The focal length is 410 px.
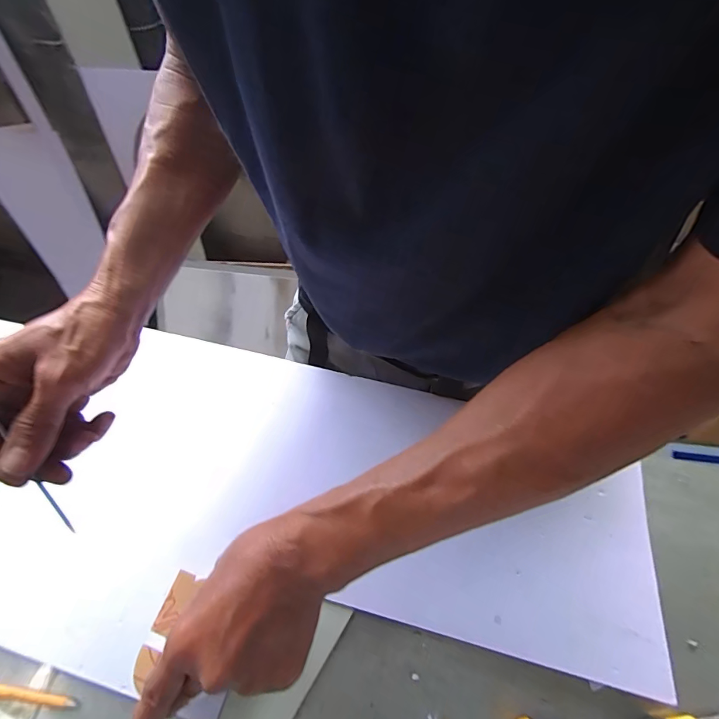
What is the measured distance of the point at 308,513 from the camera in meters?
0.243

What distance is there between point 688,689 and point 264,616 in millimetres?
324

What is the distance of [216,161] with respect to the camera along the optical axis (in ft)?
1.124

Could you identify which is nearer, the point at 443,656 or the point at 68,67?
the point at 443,656

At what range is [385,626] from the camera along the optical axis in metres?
0.335

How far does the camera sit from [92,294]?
0.888 feet

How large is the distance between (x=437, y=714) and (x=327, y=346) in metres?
0.347

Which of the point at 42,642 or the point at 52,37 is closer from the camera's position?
the point at 42,642

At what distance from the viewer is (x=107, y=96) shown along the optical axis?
2.994ft

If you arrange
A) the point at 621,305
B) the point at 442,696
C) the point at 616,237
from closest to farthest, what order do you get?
the point at 616,237
the point at 621,305
the point at 442,696

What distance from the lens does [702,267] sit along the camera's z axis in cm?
17.9

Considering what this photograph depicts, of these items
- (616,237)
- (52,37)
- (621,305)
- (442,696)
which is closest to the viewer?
(616,237)

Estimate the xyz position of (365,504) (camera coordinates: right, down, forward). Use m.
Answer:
(0.002, 0.082, 0.229)

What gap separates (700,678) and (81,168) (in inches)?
58.07

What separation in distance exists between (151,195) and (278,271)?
901 millimetres

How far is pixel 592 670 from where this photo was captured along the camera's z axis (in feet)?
1.032

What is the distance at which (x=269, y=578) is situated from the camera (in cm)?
23.3

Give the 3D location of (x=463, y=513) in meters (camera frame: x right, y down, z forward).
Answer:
(0.054, 0.082, 0.217)

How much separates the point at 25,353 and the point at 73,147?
1110 millimetres

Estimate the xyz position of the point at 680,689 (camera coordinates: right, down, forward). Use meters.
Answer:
(0.237, 0.246, 0.310)

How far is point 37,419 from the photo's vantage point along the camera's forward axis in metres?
0.241

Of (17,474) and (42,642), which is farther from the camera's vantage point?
(42,642)

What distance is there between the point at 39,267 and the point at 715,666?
1950 mm
